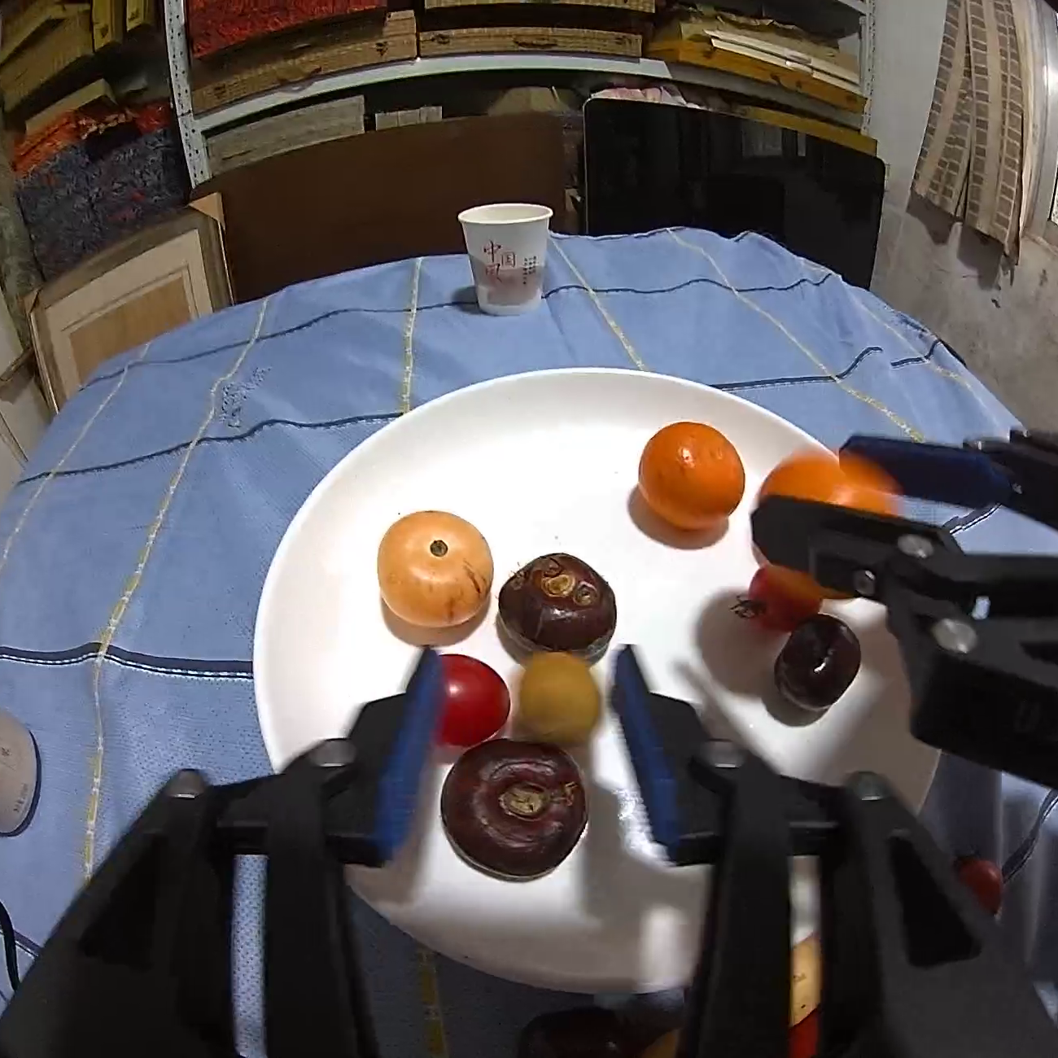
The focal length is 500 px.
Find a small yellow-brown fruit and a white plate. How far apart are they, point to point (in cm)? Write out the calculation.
Small yellow-brown fruit: at (560, 697), depth: about 13.0 cm
White plate: at (387, 455), depth: about 21.1 cm
Difference across the image: about 10.5 cm
Depth difference = 21.1 - 13.0 = 8.1 cm
Total distance = sqrt(difference across the image^2 + depth difference^2) = sqrt(10.5^2 + 8.1^2) = 13.3 cm
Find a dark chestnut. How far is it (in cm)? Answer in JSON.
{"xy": [513, 806], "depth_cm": 12.1}
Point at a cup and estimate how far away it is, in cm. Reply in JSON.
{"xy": [505, 258], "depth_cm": 33.4}
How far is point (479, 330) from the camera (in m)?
0.361
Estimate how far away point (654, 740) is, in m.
0.083
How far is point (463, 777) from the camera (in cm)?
12.6
